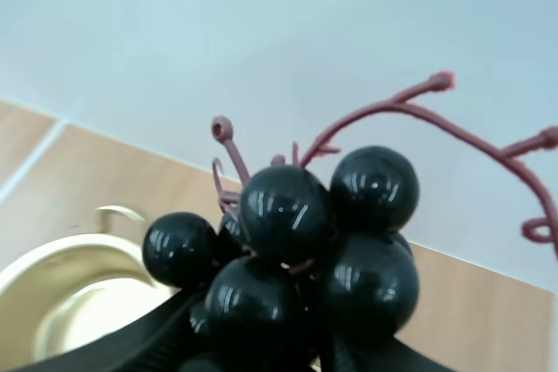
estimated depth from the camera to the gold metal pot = 30.5 cm
